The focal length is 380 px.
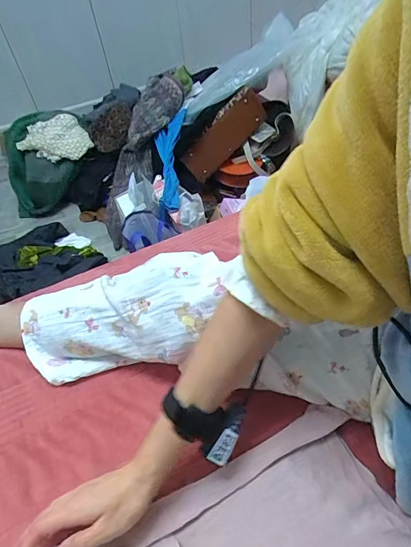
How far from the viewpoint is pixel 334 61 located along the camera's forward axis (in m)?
1.198

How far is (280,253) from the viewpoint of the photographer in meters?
0.306

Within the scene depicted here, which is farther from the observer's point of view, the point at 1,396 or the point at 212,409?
the point at 1,396

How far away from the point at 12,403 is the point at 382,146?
568 mm

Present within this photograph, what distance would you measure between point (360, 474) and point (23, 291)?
1155mm

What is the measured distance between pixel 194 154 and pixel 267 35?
1.985 feet

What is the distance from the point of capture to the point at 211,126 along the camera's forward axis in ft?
4.281

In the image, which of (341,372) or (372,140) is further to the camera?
(341,372)

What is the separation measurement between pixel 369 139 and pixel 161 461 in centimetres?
35.8

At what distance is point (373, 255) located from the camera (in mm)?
268

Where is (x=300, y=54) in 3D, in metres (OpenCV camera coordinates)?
(0.326, -0.750, 1.307)

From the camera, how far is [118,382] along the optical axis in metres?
0.558

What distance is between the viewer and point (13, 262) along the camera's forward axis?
4.451ft

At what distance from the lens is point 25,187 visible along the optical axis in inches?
60.97

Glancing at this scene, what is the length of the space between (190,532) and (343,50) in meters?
1.331

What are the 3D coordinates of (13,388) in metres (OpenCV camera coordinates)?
(-0.287, 0.172, 0.571)

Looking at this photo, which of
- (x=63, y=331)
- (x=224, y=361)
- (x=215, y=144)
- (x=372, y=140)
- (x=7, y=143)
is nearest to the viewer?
(x=372, y=140)

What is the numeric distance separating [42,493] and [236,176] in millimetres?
1184

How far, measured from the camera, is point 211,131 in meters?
1.333

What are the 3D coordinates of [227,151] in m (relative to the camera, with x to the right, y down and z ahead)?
(0.080, -0.451, 1.412)

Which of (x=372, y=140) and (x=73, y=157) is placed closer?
(x=372, y=140)

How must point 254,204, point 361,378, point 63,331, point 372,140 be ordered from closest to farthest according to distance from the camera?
1. point 372,140
2. point 254,204
3. point 361,378
4. point 63,331

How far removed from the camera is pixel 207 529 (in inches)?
16.71
